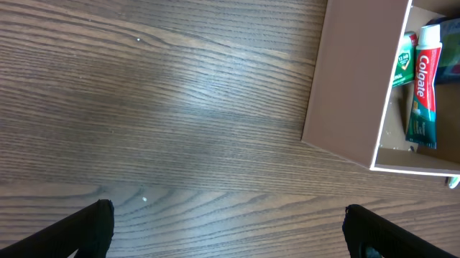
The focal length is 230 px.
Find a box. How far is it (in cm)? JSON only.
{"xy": [358, 110], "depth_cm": 19.7}
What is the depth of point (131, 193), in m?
0.241
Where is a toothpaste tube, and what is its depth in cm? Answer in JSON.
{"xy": [420, 135], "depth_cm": 29.2}
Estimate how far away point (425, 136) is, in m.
0.289
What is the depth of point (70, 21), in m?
0.203
